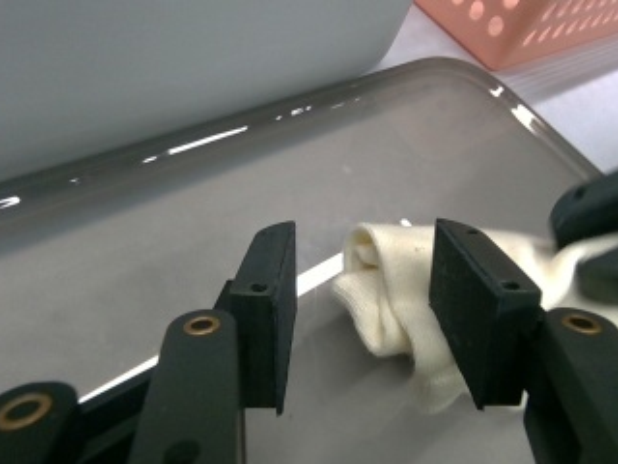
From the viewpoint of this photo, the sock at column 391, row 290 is 11.1 cm away.
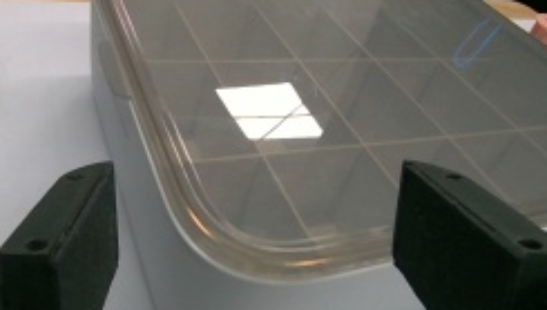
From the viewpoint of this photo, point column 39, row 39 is 35.1 cm away.
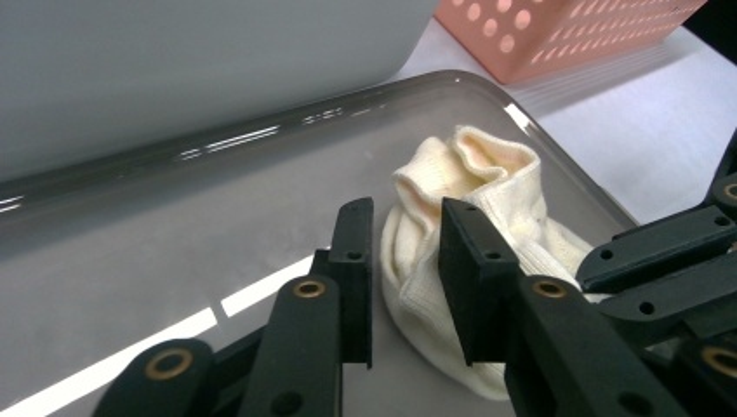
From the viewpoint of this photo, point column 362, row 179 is 16.0 cm away.
